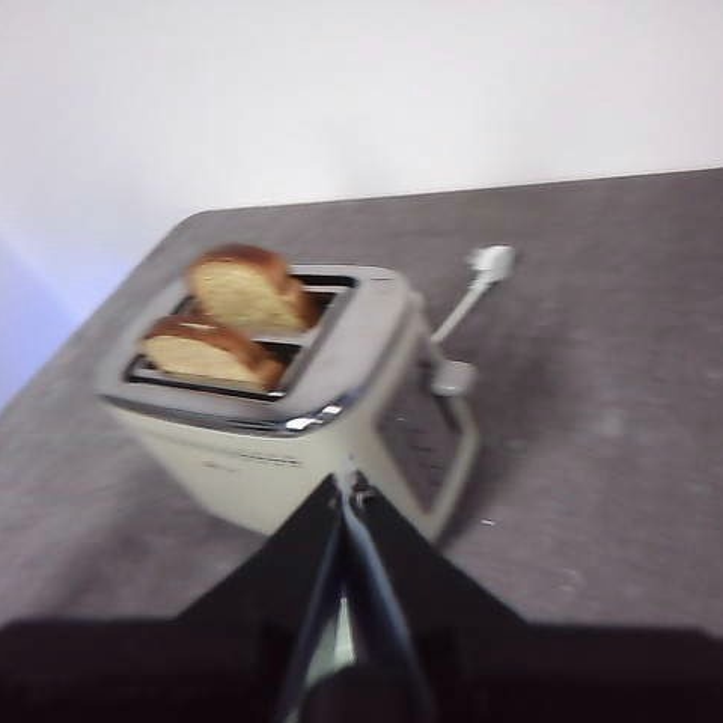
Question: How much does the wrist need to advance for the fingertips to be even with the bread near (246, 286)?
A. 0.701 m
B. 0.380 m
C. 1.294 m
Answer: B

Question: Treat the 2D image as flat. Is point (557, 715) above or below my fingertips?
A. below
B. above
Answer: A

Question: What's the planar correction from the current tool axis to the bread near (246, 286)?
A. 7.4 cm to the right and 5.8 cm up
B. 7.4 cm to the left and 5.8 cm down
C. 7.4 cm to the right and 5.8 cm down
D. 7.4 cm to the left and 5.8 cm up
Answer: B

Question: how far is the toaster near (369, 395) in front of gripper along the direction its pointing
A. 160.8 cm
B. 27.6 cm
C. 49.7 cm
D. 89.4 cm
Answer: B

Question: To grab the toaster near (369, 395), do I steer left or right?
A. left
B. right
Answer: B

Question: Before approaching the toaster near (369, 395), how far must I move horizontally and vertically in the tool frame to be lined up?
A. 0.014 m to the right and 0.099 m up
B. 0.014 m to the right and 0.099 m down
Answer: B

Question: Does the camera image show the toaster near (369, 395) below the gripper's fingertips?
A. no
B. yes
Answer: A

